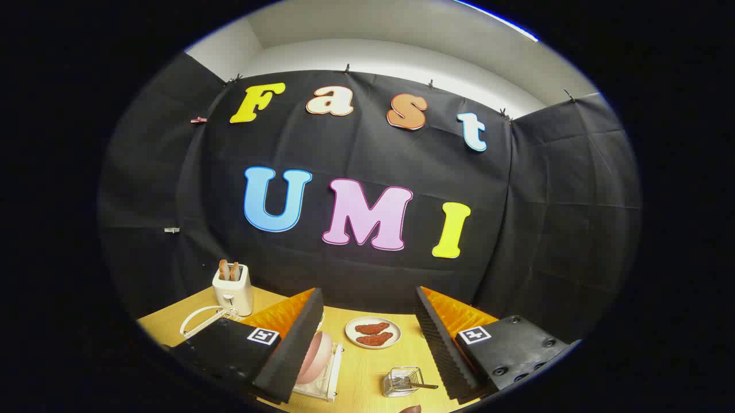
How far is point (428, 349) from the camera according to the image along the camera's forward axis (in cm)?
44.9

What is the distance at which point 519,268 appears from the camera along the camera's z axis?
2.276ft

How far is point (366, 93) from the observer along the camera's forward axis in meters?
0.736

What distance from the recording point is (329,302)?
78.0 centimetres

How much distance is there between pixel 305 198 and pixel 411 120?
0.633 metres

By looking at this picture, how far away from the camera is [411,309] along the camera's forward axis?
82.6 centimetres

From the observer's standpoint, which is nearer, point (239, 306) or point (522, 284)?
point (239, 306)

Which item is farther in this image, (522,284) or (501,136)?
(501,136)

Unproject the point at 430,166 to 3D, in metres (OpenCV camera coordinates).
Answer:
(0.268, -0.246, 0.801)

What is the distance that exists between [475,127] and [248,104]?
1236 millimetres

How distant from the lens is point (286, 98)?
2.290ft

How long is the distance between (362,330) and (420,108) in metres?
1.122

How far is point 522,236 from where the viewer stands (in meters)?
0.728

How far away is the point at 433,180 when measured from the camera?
31.79 inches

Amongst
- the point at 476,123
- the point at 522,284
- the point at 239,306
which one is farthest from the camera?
the point at 476,123

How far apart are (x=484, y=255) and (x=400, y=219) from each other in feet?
1.793

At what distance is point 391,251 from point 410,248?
9.0 centimetres

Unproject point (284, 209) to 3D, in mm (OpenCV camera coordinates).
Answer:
(-371, -21, 741)

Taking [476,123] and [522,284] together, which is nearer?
[522,284]

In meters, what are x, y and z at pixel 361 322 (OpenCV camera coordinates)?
(-0.039, 0.467, 0.594)

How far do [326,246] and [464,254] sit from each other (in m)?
0.670

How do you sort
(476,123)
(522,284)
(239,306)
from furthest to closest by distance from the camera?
(476,123)
(522,284)
(239,306)

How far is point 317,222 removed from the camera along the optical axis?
2.508ft
